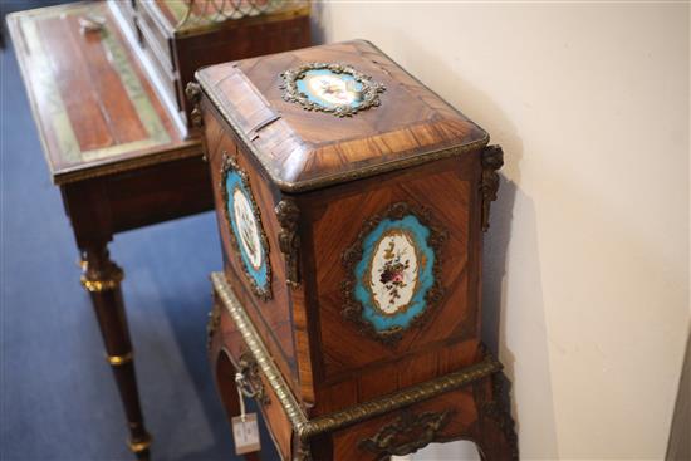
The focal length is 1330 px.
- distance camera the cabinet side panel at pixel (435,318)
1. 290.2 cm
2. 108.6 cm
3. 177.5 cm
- 3.
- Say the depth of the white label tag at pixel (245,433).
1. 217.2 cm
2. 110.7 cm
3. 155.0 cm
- 1.
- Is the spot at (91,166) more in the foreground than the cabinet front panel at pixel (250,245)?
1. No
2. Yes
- 1.
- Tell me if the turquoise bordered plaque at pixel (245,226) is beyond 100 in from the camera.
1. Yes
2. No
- 2.
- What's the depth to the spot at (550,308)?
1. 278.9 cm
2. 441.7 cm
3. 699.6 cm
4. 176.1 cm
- 4.
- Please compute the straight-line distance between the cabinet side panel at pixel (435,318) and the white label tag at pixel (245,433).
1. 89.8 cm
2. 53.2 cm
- 2.
